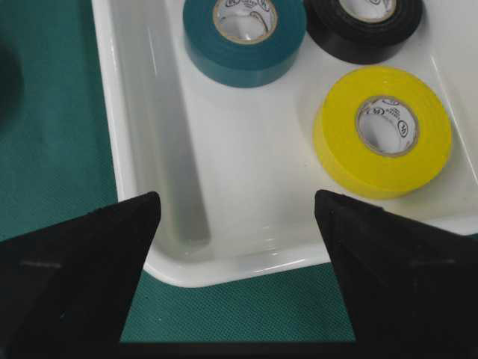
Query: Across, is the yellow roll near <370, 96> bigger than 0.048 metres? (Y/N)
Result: Y
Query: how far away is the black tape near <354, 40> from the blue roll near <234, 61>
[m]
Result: They're about 0.072 metres apart.
